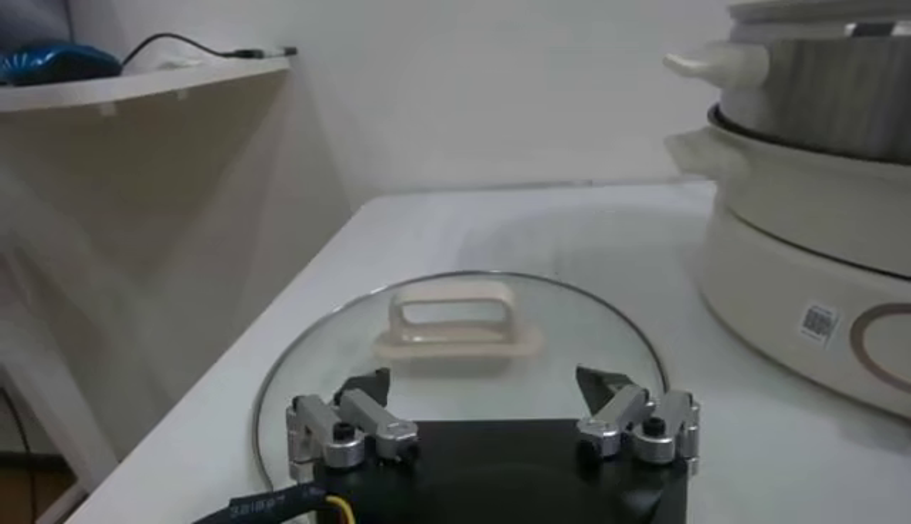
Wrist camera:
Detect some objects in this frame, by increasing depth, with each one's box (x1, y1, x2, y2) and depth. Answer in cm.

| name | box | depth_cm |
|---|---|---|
| metal steamer pot | [665, 0, 911, 164] | 23.5 |
| white electric cooker | [665, 1, 911, 417] | 27.1 |
| glass pot lid | [252, 271, 666, 488] | 31.6 |
| white corner shelf | [0, 58, 290, 115] | 39.4 |
| blue computer mouse | [0, 41, 122, 85] | 42.5 |

